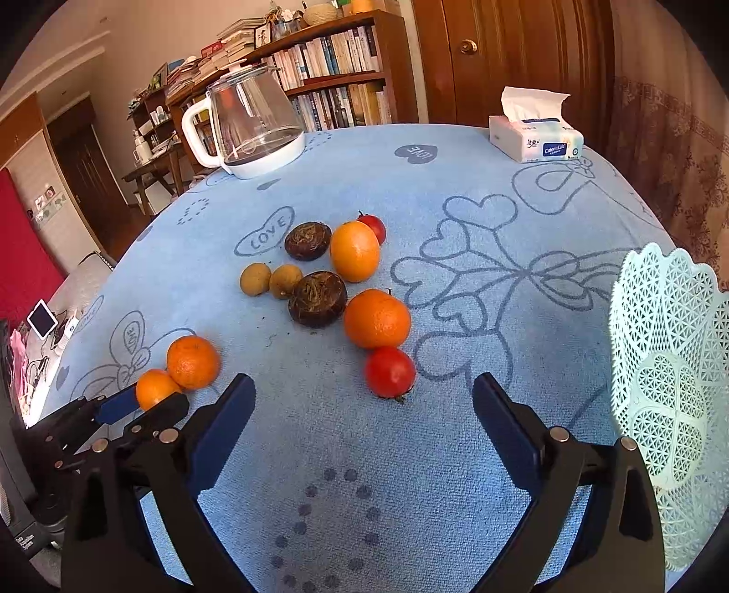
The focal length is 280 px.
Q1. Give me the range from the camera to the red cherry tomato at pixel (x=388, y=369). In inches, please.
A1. 5.5 in

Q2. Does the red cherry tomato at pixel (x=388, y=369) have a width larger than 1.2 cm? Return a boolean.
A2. true

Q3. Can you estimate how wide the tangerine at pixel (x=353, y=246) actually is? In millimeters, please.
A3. 36 mm

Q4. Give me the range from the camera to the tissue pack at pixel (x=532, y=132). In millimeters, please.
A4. 269 mm

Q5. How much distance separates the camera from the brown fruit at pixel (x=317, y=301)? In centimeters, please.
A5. 18.3 cm

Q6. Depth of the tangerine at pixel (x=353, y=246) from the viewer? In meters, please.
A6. 0.192 m

